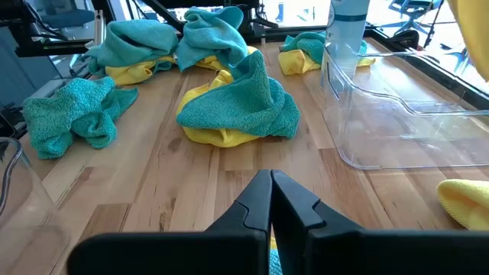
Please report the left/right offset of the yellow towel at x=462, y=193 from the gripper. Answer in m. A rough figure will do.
right: 0.19
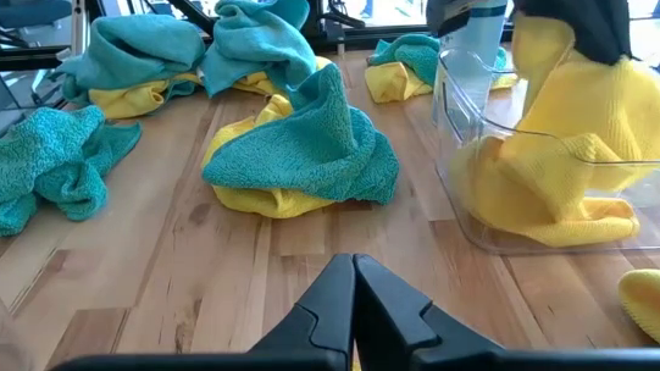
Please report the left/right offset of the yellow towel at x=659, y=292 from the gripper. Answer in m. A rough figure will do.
right: 0.19
